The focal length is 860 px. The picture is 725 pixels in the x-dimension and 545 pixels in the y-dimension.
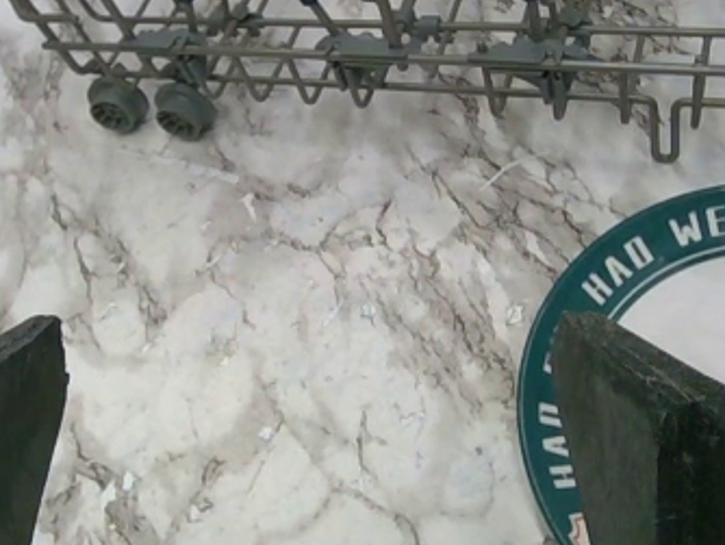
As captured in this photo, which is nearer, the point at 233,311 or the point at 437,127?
the point at 233,311

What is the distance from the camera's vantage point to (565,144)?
426 mm

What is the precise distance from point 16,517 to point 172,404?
285 mm

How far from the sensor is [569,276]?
364mm

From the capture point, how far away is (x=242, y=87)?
50.4 centimetres

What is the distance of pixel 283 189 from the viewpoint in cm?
45.6

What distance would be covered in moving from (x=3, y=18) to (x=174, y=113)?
8.76 inches

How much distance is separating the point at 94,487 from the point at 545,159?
0.266 meters

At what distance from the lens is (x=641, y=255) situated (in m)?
0.367

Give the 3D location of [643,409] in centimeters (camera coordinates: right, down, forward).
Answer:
(3.5, 1.7, 10.7)

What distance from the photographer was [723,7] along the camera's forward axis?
17.56 inches

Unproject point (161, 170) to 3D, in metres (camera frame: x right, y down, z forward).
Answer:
(-0.115, -0.059, 0.485)

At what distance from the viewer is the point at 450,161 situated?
43.8 cm

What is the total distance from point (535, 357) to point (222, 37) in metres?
0.258

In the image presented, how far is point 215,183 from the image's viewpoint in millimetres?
470

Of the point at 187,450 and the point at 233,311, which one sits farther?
the point at 233,311

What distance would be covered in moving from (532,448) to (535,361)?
0.036 m

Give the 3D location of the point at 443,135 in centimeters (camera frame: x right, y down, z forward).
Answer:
(4.3, -7.2, 44.8)

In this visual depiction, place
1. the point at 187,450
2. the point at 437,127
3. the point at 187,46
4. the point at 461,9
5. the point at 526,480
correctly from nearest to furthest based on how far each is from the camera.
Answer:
the point at 526,480 < the point at 187,450 < the point at 187,46 < the point at 437,127 < the point at 461,9

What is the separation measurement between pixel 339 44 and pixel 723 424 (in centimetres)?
31.8

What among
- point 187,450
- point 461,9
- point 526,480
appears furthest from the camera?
point 461,9

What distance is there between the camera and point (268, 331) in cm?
41.4

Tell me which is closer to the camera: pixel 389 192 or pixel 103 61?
pixel 389 192
